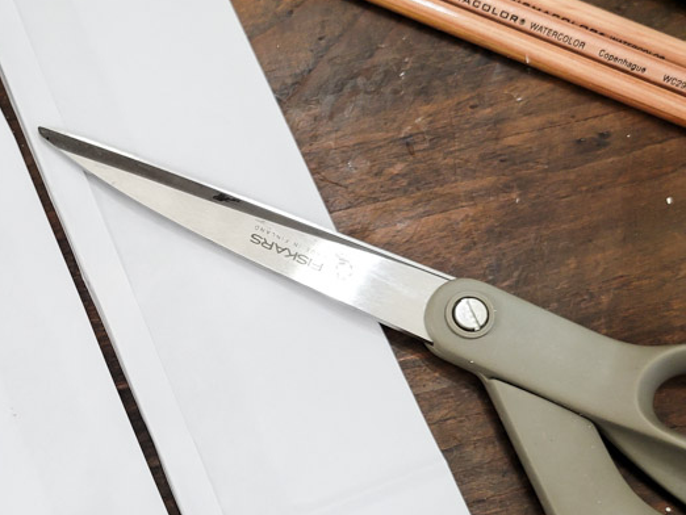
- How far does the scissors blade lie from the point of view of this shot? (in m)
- 0.331 m
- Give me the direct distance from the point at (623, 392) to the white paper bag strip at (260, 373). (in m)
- 0.087 m
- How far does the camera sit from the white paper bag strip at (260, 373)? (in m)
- 0.337 m
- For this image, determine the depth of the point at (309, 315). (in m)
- 0.338 m
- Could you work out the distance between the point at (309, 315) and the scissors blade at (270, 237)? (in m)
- 0.024 m
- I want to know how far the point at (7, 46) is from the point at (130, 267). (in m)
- 0.068 m
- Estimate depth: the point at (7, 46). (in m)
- 0.351 m
